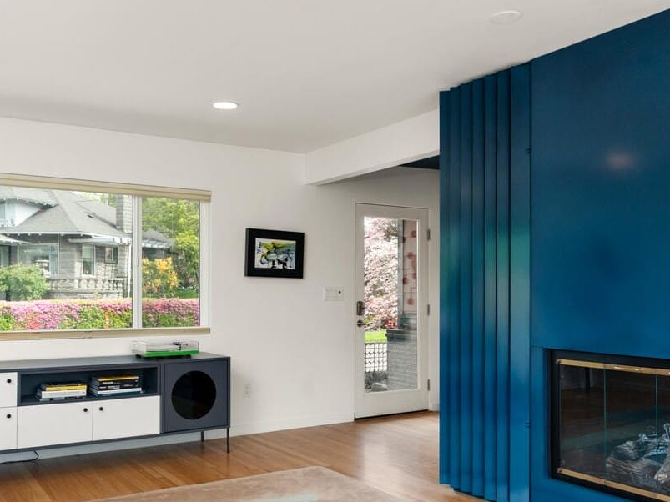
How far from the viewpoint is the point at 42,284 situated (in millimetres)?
4698

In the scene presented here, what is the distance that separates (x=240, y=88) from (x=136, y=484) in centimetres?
249

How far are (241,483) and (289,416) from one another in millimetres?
1710

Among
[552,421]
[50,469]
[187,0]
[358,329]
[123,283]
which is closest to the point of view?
[187,0]

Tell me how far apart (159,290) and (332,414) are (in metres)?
1.94

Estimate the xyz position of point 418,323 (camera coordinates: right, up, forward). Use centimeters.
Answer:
(81, -72, 667)

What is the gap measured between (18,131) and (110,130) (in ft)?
2.14

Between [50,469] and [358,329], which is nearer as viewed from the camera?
[50,469]

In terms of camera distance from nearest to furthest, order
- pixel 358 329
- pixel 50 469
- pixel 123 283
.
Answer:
pixel 50 469 < pixel 123 283 < pixel 358 329

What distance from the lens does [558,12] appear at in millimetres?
3136

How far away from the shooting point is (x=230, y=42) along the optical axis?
11.0 ft

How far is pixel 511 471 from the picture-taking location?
12.0 feet

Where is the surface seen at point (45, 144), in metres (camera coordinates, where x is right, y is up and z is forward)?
(-2.06, 0.75, 4.71)

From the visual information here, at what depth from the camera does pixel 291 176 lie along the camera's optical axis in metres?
5.90

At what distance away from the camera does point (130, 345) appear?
16.3ft

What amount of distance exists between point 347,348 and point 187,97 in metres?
2.85

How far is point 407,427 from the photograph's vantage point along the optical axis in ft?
19.3

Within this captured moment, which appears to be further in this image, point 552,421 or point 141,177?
point 141,177

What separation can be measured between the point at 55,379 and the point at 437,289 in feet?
12.8

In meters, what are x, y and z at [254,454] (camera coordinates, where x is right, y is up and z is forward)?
(-0.58, -1.48, 4.77)

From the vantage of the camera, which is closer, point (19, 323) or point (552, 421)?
point (552, 421)

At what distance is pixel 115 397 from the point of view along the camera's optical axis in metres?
4.43

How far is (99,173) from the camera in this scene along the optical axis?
16.2 feet
